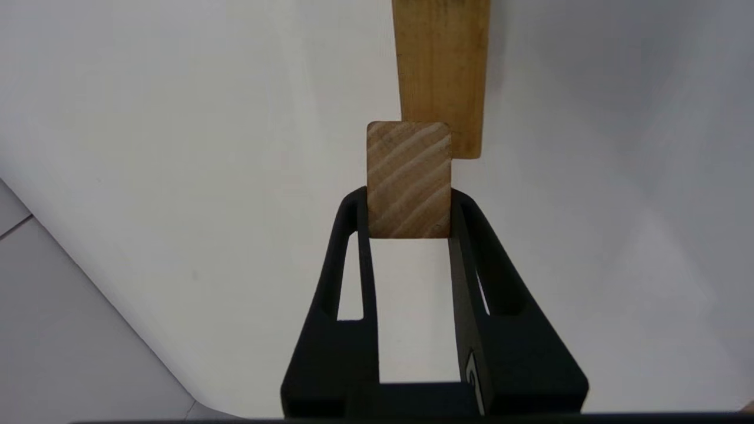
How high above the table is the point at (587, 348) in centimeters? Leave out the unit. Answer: 0.0
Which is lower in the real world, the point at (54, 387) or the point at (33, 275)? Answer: point at (33, 275)
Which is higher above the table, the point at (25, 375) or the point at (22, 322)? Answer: point at (25, 375)
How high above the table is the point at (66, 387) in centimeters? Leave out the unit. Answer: 8.4
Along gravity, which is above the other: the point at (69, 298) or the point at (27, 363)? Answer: point at (27, 363)
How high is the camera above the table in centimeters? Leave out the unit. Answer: 17.0
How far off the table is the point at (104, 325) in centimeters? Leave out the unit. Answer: 1.9
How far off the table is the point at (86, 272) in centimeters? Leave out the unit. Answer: 0.0
